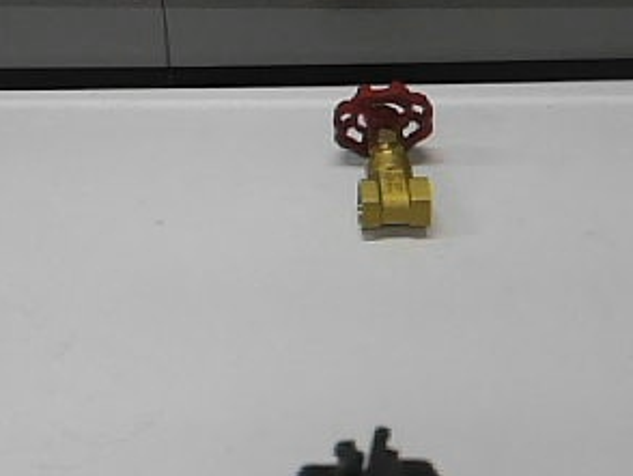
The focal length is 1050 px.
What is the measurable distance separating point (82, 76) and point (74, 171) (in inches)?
3.23

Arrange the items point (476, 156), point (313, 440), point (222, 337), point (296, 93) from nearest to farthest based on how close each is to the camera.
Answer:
point (313, 440) → point (222, 337) → point (476, 156) → point (296, 93)

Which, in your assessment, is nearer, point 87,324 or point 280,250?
point 87,324

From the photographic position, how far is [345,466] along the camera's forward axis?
0.122 metres

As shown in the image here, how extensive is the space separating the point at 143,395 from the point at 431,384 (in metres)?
0.121

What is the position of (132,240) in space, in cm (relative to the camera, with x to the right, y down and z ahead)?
(-8.8, 0.1, 51.3)

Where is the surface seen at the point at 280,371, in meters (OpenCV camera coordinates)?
(-0.015, 0.057, 0.449)

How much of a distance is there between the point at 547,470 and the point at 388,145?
0.193 meters

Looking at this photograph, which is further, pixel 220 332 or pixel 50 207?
pixel 50 207

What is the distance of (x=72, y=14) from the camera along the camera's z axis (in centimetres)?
58.3

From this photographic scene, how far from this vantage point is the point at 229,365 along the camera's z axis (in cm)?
45.2

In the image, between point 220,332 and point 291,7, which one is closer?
point 220,332

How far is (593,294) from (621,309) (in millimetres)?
15

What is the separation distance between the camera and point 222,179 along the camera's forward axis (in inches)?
21.61

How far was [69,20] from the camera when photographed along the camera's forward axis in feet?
1.924

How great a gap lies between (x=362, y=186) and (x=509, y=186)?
3.29 inches

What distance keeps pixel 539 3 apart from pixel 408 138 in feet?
0.375

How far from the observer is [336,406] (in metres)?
0.435

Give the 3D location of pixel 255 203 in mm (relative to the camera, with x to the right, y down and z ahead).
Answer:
(-31, -17, 534)

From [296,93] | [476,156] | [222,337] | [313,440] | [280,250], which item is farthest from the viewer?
[296,93]

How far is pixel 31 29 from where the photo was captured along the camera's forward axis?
589 mm

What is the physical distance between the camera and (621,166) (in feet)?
1.831

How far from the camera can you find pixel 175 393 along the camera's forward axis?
0.439m
